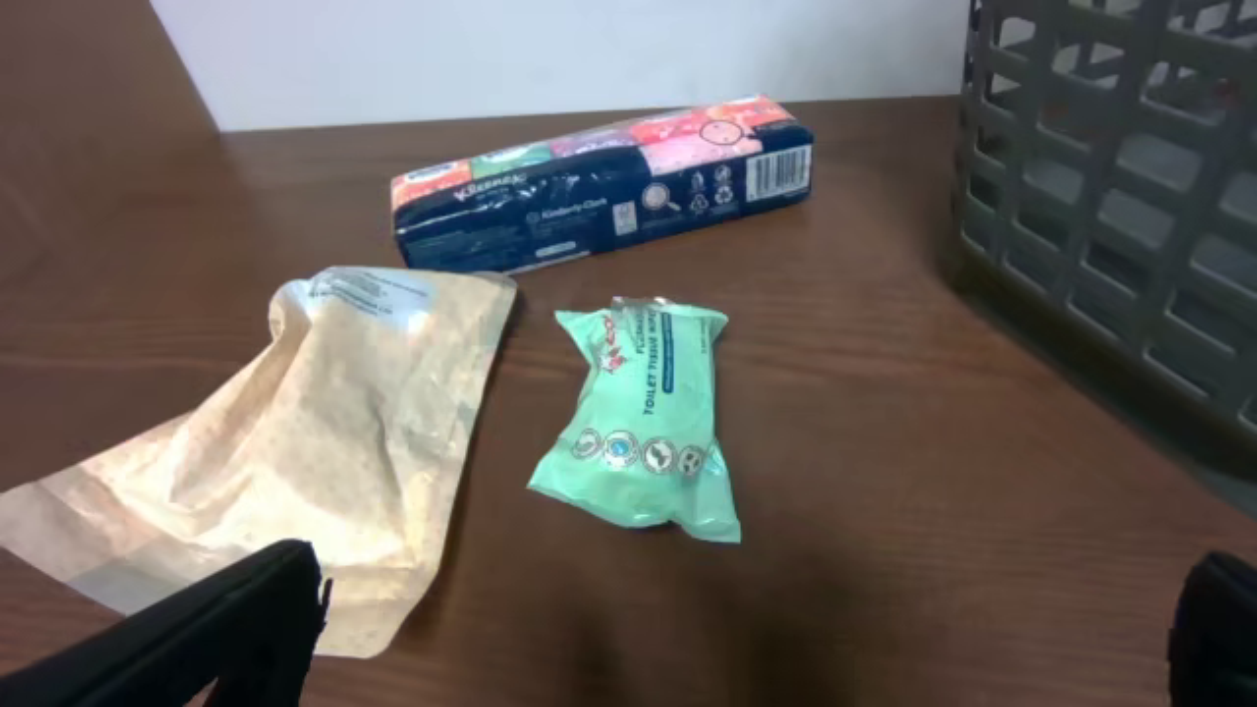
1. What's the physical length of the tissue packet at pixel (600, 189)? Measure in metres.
0.266 meters
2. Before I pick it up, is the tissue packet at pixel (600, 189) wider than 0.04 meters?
yes
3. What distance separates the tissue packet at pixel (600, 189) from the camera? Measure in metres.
0.387 meters
